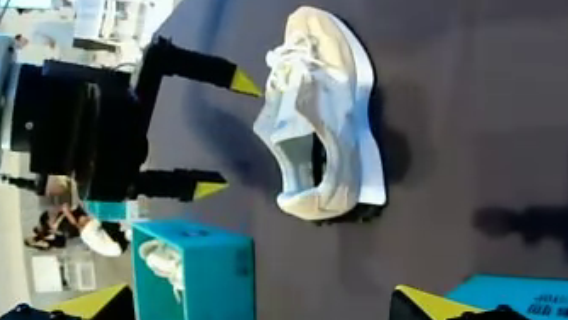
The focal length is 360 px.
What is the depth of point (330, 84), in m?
0.406
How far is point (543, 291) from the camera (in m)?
0.216
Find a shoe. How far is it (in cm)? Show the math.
Pixel: (322, 80)
Opposite edges: (258, 119), (368, 108)
Apparent span = √((368 − 258)² + (119 − 108)²) = 111 px
Physical span ≈ 13.5 cm
Distance from the camera = focal length × physical span ÷ apparent span = 360 × 13.5 ÷ 111 = 43.8 cm
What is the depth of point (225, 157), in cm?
73.9
